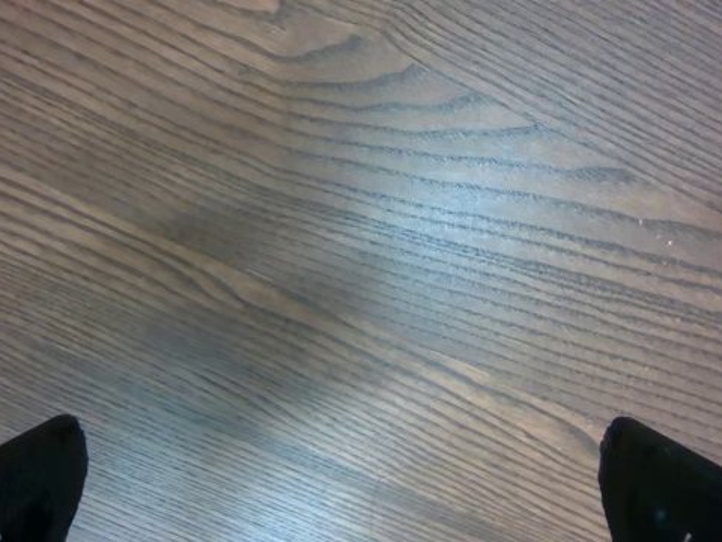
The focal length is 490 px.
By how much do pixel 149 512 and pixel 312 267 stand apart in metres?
0.151

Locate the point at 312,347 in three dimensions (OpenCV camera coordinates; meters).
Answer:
(-0.024, 0.037, 0.238)

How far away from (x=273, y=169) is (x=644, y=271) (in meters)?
0.189

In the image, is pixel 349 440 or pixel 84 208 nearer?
pixel 84 208

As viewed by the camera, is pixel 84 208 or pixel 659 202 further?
pixel 659 202

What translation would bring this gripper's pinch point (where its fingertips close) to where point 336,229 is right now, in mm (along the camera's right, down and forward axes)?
(-7, -54, 137)

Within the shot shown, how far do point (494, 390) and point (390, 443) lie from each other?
0.059 meters

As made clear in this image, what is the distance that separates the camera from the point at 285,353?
0.778ft

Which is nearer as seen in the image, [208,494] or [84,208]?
[84,208]

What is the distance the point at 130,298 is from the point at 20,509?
0.163 m

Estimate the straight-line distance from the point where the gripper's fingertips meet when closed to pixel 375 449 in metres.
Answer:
0.163

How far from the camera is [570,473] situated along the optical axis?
25.7 centimetres

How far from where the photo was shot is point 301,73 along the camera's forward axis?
0.222 metres

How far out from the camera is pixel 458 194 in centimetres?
23.5

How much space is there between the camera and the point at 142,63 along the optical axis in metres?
0.216

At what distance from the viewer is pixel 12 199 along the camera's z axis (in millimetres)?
218

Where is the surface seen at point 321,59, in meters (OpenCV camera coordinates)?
(-0.018, -0.097, 0.222)

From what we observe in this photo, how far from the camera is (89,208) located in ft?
0.727

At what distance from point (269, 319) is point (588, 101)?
18.4 cm

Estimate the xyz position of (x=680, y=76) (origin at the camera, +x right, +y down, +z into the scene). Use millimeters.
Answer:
(151, -92, 237)

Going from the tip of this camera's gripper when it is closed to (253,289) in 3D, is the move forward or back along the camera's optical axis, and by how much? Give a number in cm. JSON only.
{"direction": "forward", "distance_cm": 13.7}

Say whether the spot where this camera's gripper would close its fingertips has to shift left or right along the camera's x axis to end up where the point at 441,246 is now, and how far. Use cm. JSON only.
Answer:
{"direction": "right", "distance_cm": 4.4}

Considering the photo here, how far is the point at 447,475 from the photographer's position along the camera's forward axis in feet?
0.826

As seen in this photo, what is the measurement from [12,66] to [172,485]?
0.212 metres

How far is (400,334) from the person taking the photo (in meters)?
0.241
